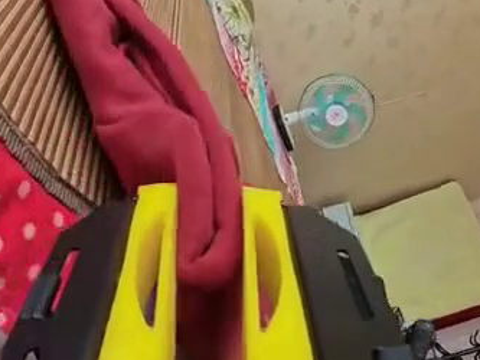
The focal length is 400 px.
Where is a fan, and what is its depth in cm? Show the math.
Location: (338, 108)
Endpoints: (291, 111), (374, 111)
Size in pixels = 374 - 291 = 83 px
Real size ≈ 45.8 cm
Depth = focal length * real size / size in pixels = 400 * 45.8 / 83 = 220.7 cm
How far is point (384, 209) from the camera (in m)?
3.239
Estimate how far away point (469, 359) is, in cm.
263.2
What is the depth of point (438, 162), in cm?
299.4
